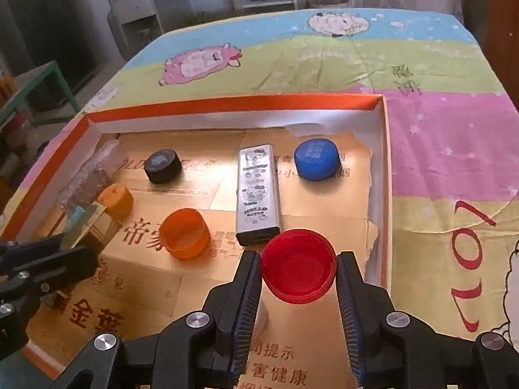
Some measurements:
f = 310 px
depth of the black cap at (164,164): 22.3 centimeters
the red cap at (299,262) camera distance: 12.4 centimeters
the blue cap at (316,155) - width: 2.9 centimeters
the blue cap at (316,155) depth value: 20.3 centimeters
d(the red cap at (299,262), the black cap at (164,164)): 15.0 centimeters
